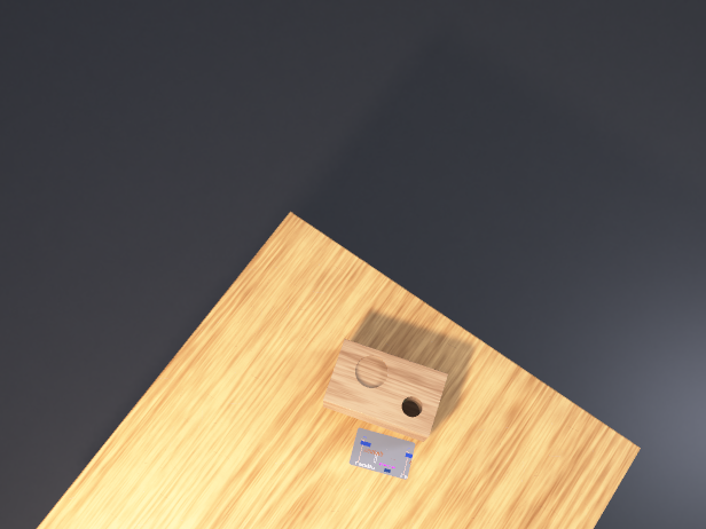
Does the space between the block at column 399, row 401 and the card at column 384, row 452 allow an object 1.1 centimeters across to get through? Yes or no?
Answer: no
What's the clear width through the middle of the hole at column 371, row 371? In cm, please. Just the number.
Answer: 4.6
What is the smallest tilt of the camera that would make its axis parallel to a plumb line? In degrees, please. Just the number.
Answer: 19
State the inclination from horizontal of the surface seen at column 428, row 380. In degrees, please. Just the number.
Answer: 0
